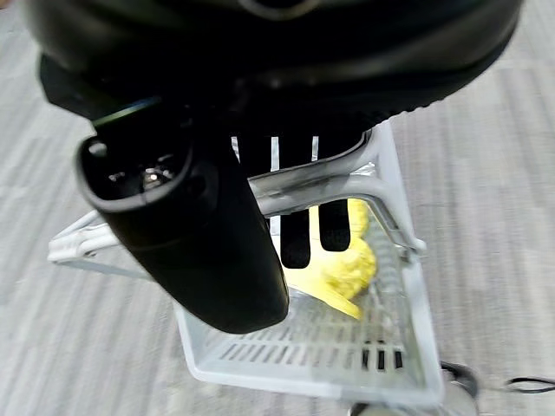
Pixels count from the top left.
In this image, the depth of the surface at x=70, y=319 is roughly 0.749 m.
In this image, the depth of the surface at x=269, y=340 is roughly 0.318 m.
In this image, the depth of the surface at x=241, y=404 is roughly 0.565 m.
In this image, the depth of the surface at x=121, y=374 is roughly 0.651 m.
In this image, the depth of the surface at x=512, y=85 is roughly 0.737 m.
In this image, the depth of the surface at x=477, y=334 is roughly 0.519 m.
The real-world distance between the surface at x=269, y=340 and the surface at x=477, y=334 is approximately 0.466 m.
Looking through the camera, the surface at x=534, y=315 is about 0.512 m away.
